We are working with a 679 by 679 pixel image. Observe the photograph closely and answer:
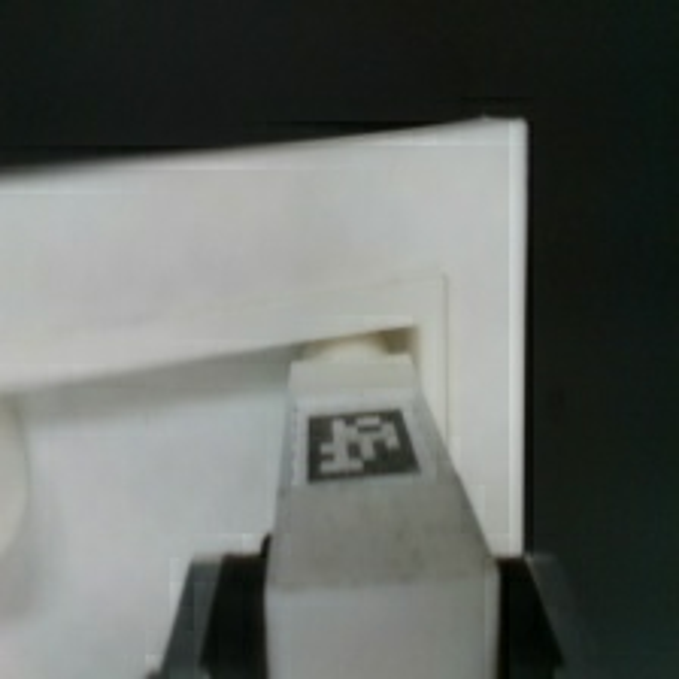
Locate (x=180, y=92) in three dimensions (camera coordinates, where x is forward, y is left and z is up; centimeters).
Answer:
(13.7, 4.7, 3.9)

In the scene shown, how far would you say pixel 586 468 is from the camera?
0.164 m

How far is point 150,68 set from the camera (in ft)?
0.446

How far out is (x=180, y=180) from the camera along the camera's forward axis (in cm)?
11.4

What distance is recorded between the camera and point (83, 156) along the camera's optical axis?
13.8 cm

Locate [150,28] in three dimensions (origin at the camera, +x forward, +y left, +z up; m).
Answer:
(0.134, 0.054, 0.048)

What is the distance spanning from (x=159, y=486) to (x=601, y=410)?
145mm

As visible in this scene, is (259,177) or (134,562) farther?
(134,562)

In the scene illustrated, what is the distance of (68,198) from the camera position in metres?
0.113

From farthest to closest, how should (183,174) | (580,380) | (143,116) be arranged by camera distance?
(580,380) → (143,116) → (183,174)

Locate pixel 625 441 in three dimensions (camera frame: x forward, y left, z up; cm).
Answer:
(16.3, -9.6, -2.0)

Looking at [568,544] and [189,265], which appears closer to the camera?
[189,265]

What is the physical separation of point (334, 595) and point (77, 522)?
0.400ft

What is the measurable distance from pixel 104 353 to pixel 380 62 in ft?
0.285

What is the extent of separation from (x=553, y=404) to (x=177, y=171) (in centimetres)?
12.3

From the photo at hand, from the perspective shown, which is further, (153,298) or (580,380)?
(580,380)

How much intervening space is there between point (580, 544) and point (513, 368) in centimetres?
6.5

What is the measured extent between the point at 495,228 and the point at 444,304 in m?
0.017

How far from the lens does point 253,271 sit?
118mm

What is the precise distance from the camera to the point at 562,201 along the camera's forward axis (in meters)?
0.150

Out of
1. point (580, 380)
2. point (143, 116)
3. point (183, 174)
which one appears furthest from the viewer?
point (580, 380)

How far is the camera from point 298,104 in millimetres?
140

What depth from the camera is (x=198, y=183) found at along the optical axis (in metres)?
0.114
